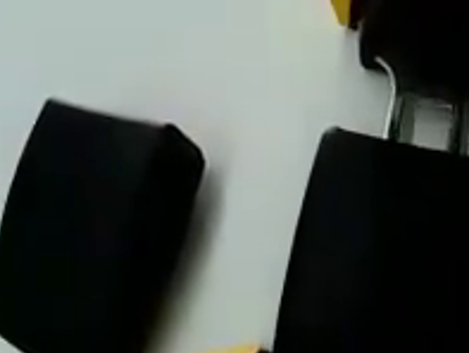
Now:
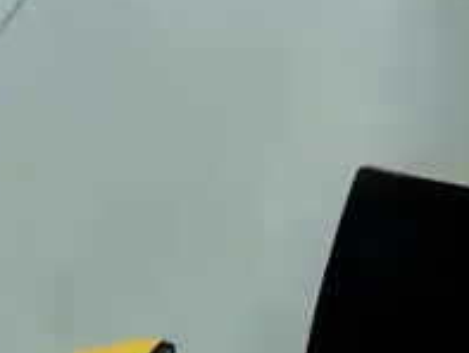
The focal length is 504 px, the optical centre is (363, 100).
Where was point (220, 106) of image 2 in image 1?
[11, 41]
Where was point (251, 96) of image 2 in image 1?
[37, 29]
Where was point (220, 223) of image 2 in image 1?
out of view
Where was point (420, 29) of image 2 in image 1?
out of view
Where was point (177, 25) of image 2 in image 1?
out of view
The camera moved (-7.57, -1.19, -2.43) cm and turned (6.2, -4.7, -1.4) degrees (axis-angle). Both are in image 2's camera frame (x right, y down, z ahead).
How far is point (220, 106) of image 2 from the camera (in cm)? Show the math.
Same point in image 1: (11, 41)
Lens distortion: too large to triangulate
Depth ≈ 22.1 cm
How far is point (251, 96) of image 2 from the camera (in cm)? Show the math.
Same point in image 1: (37, 29)
Lens distortion: too large to triangulate
Depth ≈ 22.3 cm
